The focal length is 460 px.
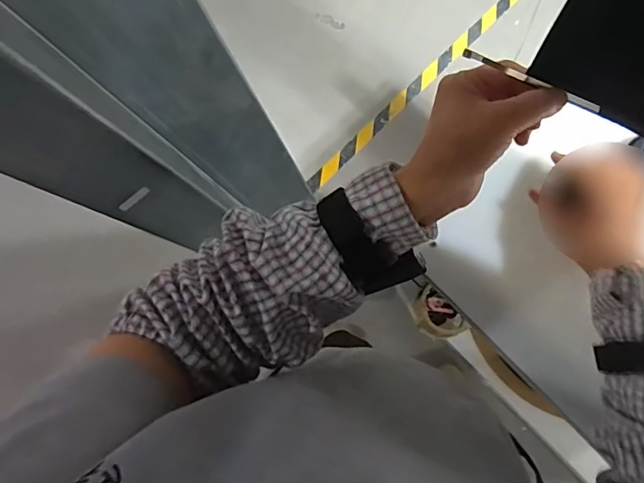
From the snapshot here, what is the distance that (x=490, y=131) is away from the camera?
0.873 feet

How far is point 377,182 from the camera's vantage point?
0.288 meters

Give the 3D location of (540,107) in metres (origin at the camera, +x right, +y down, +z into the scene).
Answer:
(0.137, -0.084, 0.267)

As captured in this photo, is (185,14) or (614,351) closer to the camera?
(614,351)

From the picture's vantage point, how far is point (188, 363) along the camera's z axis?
0.299 metres

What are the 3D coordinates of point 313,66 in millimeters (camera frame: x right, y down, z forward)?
(-26, -583, 1489)

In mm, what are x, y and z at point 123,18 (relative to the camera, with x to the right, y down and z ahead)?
(-164, -188, 393)

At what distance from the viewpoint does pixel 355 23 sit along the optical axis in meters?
1.505

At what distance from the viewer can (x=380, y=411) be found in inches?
12.48

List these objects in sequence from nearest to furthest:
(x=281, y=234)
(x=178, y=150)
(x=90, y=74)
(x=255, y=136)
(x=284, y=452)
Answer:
(x=284, y=452), (x=281, y=234), (x=90, y=74), (x=178, y=150), (x=255, y=136)

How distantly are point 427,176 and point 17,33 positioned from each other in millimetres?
301

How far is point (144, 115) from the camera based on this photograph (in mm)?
498

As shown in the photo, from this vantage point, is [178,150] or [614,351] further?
[178,150]

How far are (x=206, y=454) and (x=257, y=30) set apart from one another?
4.498 ft

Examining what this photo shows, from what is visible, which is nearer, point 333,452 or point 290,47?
point 333,452

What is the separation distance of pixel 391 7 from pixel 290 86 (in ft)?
1.452

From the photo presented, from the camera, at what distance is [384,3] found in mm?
1481

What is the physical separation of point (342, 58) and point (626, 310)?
1331 mm

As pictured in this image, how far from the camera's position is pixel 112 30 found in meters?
0.399

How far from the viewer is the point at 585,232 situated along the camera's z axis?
0.382m

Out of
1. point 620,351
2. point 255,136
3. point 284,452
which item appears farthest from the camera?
point 255,136

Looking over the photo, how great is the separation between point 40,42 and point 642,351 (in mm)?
504

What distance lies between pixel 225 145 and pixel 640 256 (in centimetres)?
50.4
